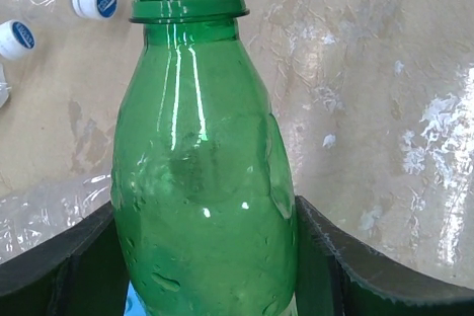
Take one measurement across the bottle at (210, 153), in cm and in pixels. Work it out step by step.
Physical size ≈ 4.7 cm
Edges: (113, 157), (284, 151)
Size in pixels = √((284 − 113)² + (157 − 151)²) = 171 px
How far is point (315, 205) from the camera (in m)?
0.273
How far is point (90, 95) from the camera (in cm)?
34.7
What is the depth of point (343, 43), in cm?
28.9
